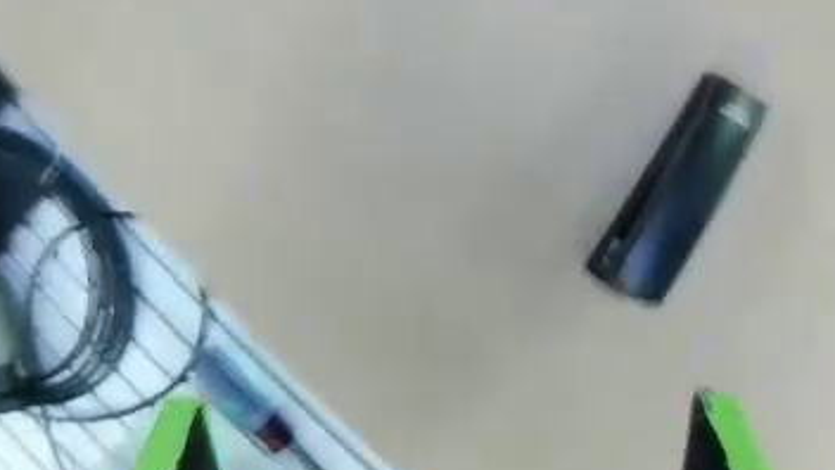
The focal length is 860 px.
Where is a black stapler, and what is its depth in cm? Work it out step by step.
Pixel: (677, 191)
Endpoints: (617, 293), (740, 88)
Size in pixels = √((740 - 617)² + (293 - 88)²) = 239 px
Physical size ≈ 11.4 cm
Depth = focal length · physical size / size in pixels = 860 · 11.4 / 239 = 41.0 cm
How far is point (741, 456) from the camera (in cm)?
11.4
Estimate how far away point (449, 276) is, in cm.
44.3
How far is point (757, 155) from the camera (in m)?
0.431
